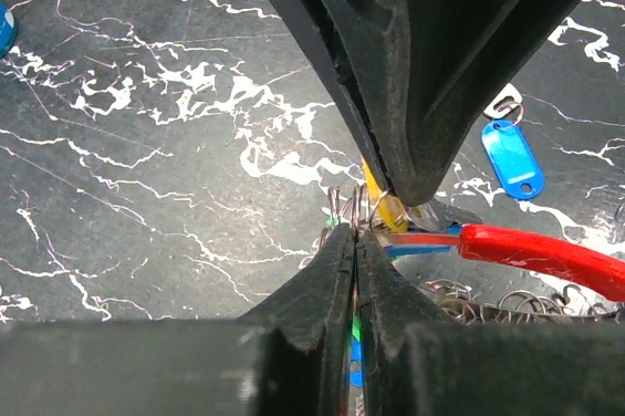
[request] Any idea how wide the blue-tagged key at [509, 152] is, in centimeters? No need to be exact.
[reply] 2 centimeters
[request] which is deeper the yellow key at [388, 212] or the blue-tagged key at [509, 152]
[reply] the blue-tagged key
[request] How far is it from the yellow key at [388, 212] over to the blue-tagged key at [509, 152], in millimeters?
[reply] 138 millimeters
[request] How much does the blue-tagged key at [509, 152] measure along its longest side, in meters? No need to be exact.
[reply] 0.05 meters
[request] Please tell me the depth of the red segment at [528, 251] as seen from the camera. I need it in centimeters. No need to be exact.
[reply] 15 centimeters
